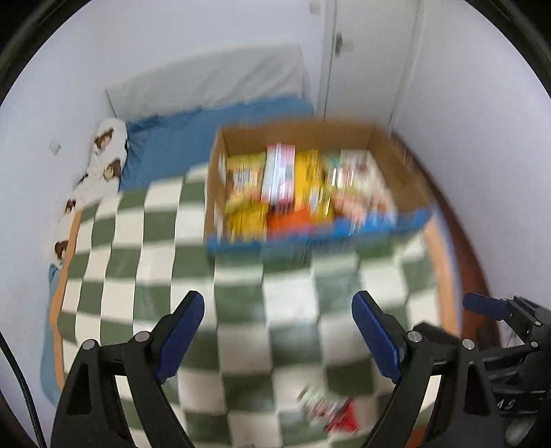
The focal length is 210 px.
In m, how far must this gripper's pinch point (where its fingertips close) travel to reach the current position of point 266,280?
0.209

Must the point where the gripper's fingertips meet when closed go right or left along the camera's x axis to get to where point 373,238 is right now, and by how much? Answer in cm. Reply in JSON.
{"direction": "right", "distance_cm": 13.6}

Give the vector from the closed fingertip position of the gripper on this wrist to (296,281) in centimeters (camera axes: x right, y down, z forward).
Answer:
(3.1, 4.3, 20.3)

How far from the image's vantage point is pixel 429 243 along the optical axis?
1.128 ft

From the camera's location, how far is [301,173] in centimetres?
39.9

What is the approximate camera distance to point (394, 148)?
1.128 feet

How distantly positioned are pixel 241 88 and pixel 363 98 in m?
1.121

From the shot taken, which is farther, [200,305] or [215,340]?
[215,340]

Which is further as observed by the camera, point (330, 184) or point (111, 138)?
point (111, 138)

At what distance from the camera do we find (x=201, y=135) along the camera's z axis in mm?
1126

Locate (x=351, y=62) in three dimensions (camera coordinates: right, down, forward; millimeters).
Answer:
(616, -1406, 1242)

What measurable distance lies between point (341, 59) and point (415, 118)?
0.910 m

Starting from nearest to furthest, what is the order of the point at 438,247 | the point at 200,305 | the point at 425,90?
the point at 200,305
the point at 438,247
the point at 425,90

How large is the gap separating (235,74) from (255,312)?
1.564 metres

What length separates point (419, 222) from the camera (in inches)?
10.11

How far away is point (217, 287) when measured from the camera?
32.9 cm

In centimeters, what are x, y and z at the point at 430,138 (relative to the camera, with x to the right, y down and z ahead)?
(139.4, -86.0, 139.8)

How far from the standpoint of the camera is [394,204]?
37.1 centimetres

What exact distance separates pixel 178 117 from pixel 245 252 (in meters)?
1.492

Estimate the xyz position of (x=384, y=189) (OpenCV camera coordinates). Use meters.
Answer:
(0.218, -0.089, 0.387)

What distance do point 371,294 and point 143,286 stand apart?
1.311 feet

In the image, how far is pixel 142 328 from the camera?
0.281 metres

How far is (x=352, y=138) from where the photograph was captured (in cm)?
41.0

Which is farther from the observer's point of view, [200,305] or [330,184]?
[330,184]

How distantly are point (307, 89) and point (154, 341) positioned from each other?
184.6cm

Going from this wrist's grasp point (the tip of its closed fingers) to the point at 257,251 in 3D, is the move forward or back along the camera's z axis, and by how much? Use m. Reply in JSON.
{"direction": "forward", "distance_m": 0.136}

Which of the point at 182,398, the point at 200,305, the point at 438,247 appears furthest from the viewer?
the point at 438,247
